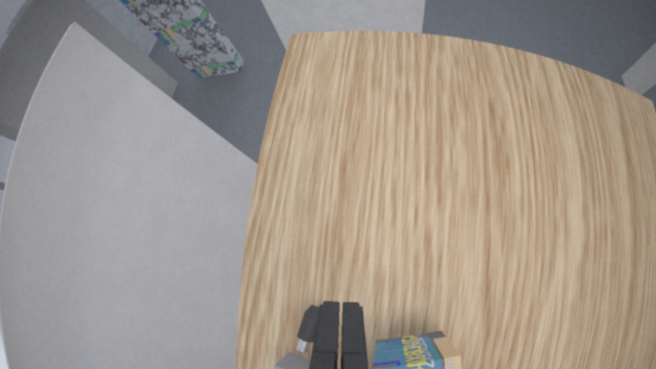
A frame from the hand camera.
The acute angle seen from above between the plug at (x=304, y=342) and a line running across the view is 70 deg.
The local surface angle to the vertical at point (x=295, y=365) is 0 deg.
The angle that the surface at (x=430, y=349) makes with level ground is 90 deg.
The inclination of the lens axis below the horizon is 71 deg.
